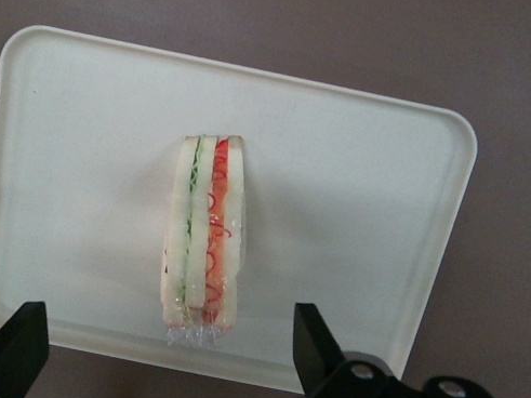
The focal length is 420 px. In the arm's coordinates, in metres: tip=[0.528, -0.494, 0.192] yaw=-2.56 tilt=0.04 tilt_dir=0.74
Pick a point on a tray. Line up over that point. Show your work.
Tray: pixel (357, 174)
Going straight down, the gripper lands at: (192, 218)
Error right in the image ≈ 0.130 m
Error up in the image ≈ 0.021 m
Image right, in the arm's axes = (cos(yaw), sin(yaw)) = (cos(-2.56), sin(-2.56)) = (-0.836, -0.549)
Image up, in the arm's axes = (-sin(yaw), cos(yaw)) = (0.549, -0.836)
Move = error right × image right + error up × image up = 0.130 × (-0.836, -0.549) + 0.021 × (0.549, -0.836) = (-0.097, -0.089) m
Target = tip + move = (0.528, -0.494) + (-0.097, -0.089) = (0.431, -0.583) m
Distance to move = √((-0.097)² + (-0.089)²) = 0.132 m
Lined up before moving (within 0.02 m)? 0.132 ≥ 0.02, so no
